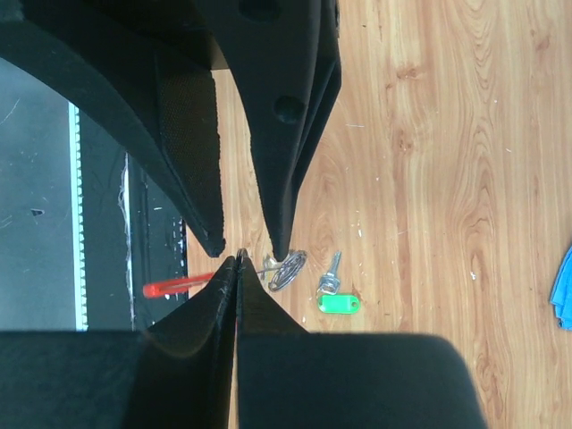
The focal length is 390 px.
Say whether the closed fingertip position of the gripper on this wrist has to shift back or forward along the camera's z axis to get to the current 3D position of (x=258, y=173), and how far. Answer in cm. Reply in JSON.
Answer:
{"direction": "back", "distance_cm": 2.8}

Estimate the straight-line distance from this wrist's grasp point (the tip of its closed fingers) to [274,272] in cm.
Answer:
32.2

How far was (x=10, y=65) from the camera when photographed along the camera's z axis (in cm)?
42.7

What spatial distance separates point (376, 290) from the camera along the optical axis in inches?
19.01

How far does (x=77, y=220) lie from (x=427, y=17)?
0.501 metres

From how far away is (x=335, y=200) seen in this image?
0.478m

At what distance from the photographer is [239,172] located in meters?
0.464

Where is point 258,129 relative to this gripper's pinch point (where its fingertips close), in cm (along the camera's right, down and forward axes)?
(1.1, -4.2, -4.4)

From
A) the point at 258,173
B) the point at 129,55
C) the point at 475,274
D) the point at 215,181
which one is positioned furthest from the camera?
the point at 475,274

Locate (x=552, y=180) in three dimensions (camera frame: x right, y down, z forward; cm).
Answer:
(33.9, -4.3, 51.6)

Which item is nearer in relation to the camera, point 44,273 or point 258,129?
point 258,129

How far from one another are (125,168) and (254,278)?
38.1 cm

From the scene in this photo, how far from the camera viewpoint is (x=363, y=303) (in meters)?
0.480

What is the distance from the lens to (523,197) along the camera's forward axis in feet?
1.674

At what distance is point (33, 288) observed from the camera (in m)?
0.426

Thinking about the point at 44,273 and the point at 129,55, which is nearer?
the point at 129,55

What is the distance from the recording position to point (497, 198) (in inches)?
19.91

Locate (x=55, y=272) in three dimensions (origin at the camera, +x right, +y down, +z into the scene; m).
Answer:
(-0.271, 0.068, 0.430)

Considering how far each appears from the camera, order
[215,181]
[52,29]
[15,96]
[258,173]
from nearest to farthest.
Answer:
[52,29], [258,173], [215,181], [15,96]

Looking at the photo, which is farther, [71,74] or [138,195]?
[138,195]

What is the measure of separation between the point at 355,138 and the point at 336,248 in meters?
0.139

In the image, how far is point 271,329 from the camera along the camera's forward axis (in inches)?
3.12

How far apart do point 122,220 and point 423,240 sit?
367mm

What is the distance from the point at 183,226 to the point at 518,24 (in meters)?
0.498

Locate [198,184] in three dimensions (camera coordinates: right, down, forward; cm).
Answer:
(-3.2, -1.1, 13.9)

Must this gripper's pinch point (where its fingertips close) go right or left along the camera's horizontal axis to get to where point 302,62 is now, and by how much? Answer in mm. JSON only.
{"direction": "right", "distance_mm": 22}

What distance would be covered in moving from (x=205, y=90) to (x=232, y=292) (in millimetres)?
84
